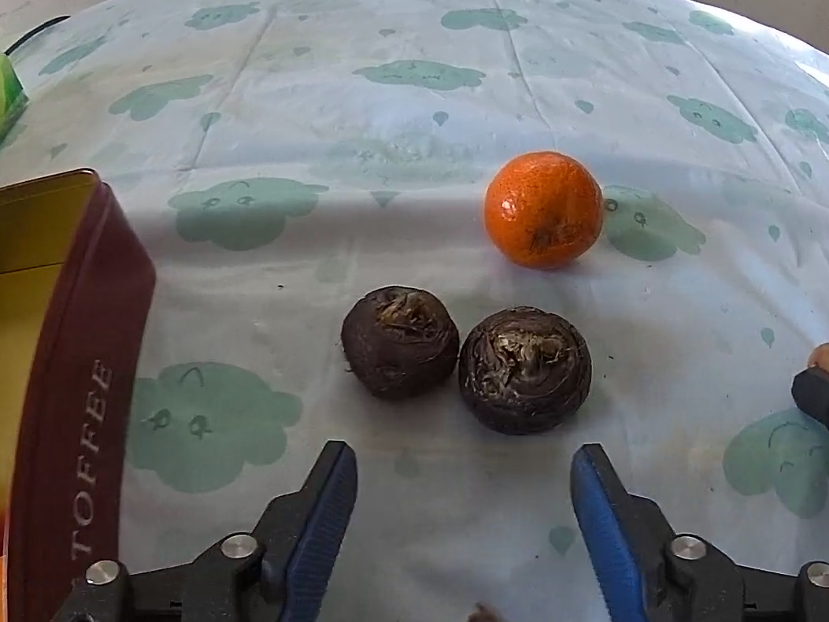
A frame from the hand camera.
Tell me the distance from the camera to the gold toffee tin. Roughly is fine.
0.11 m.
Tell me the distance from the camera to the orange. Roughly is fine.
0.15 m.
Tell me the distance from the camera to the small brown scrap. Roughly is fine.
0.12 m.
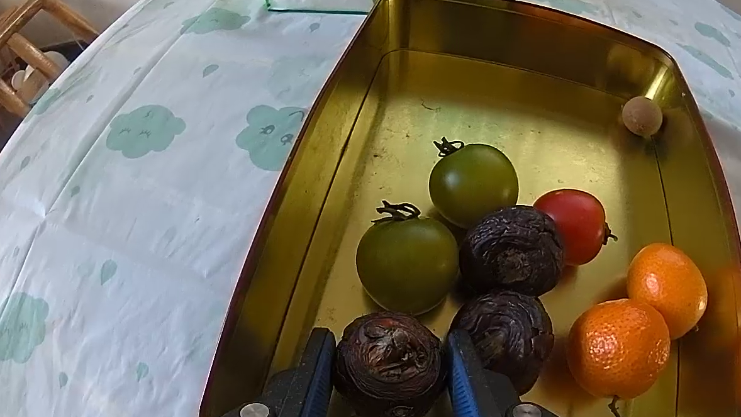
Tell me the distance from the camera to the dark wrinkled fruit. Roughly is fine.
0.10 m.
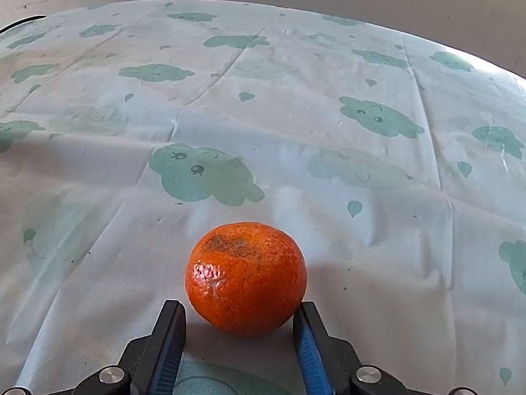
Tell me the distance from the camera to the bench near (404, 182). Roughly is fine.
0.17 m.
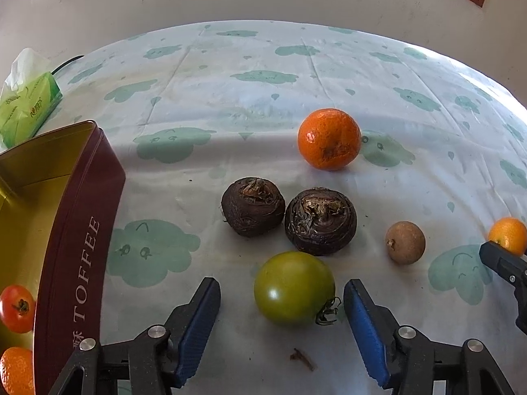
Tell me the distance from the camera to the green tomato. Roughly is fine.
0.10 m.
